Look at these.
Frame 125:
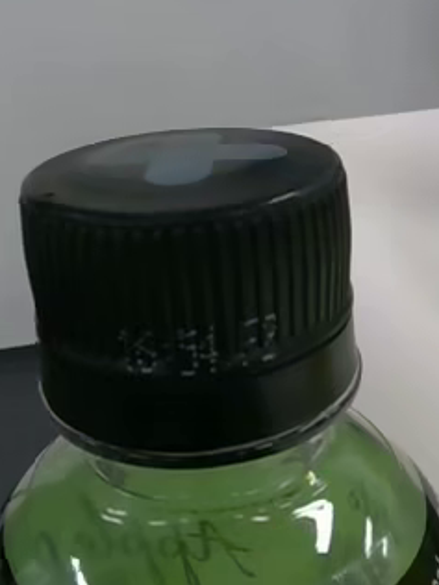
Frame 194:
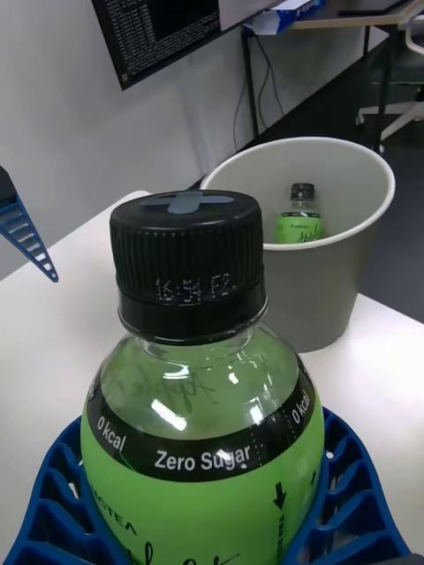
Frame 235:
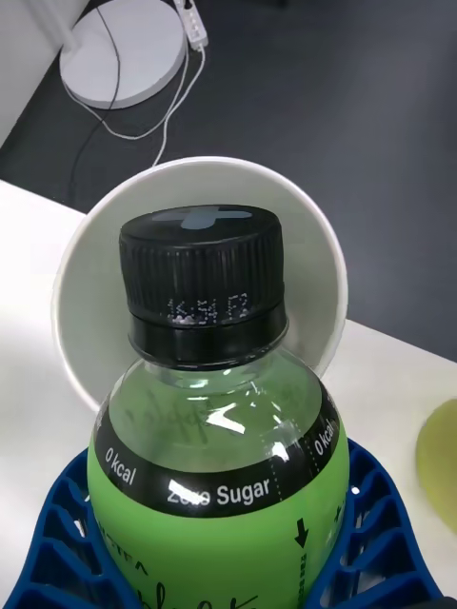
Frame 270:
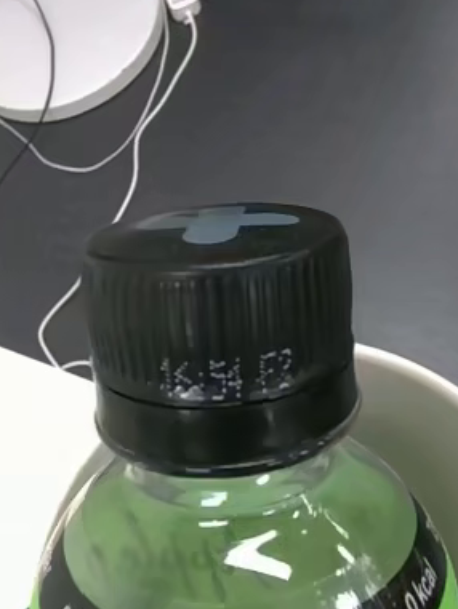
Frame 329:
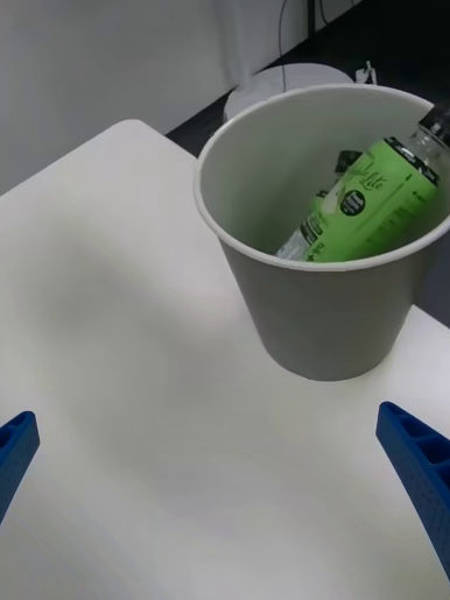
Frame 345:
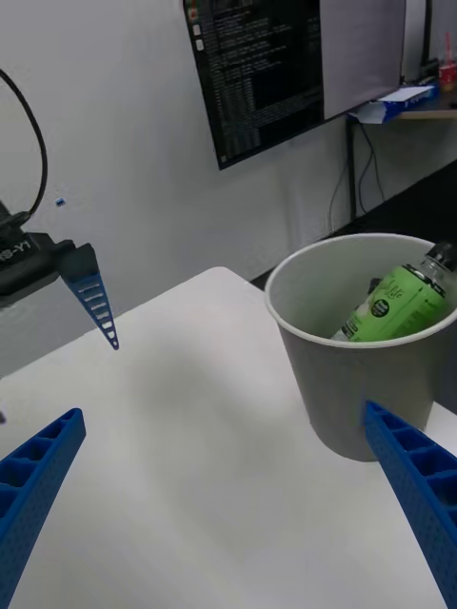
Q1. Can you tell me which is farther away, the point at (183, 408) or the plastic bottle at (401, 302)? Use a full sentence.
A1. Between the plastic bottle at (401, 302) and the point at (183, 408), the one that lies farther from the camera is the point at (183, 408).

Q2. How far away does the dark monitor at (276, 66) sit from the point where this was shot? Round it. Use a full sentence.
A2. The distance between the lens and the dark monitor at (276, 66) is 1.4 metres.

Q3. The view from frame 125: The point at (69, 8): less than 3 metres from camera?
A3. yes

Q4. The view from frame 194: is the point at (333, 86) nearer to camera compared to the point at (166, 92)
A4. no

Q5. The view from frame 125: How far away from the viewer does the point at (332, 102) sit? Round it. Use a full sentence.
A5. The distance between the lens and the point at (332, 102) is 1.7 metres.

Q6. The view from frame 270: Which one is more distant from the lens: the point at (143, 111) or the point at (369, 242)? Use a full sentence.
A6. Checking the point at (143, 111) against the point at (369, 242), the farther from the camera turns out to be the point at (143, 111).

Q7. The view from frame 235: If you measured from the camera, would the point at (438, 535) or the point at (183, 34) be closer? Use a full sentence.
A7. Of the point at (438, 535) and the point at (183, 34), the shallower in depth is the point at (438, 535).

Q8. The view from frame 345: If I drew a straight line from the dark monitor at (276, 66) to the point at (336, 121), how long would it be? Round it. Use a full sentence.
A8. Measured in 3D, the distance from the dark monitor at (276, 66) to the point at (336, 121) is 0.8 metres.

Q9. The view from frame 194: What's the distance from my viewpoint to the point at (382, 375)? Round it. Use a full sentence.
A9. The point at (382, 375) is at a depth of 0.4 metres.

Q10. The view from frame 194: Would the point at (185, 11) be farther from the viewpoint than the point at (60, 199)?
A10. no

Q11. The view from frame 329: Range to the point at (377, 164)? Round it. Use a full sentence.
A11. From the lens, the point at (377, 164) is about 0.3 metres away.

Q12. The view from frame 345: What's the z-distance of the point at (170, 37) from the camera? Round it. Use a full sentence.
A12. Measured from the camera, the point at (170, 37) is 1.5 metres away.

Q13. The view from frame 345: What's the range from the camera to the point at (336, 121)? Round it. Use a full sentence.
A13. Measured from the camera, the point at (336, 121) is 2.0 metres away.

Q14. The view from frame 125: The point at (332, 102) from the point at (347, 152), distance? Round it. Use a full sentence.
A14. The straight-line distance between the point at (332, 102) and the point at (347, 152) is 1.0 metres.

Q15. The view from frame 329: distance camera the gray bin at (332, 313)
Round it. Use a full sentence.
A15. Seen from the camera, the gray bin at (332, 313) lies at a depth of 0.4 metres.

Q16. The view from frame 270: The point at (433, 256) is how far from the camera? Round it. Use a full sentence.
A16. From where the picture was taken, the point at (433, 256) is about 1.3 metres away.

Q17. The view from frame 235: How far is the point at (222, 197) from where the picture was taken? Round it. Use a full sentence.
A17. The camera sees the point at (222, 197) at a depth of 0.3 metres.

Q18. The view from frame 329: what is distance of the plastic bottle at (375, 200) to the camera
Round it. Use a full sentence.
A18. From the look of it, the plastic bottle at (375, 200) is 0.3 metres from the camera.

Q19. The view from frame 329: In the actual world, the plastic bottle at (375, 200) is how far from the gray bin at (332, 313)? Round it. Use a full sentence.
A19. The vector from the plastic bottle at (375, 200) to the gray bin at (332, 313) has a length of 0.1 metres.

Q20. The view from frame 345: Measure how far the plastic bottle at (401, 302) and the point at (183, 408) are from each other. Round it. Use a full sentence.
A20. Measured in 3D, the distance from the plastic bottle at (401, 302) to the point at (183, 408) is 0.4 metres.

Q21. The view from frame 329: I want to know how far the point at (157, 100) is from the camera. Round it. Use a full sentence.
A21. The point at (157, 100) lies at roughly 1.8 metres from the camera.

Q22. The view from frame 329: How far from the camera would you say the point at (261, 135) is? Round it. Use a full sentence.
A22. From the lens, the point at (261, 135) is about 0.4 metres away.

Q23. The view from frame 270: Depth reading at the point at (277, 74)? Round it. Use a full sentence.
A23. The photo places the point at (277, 74) at a depth of 1.5 metres.

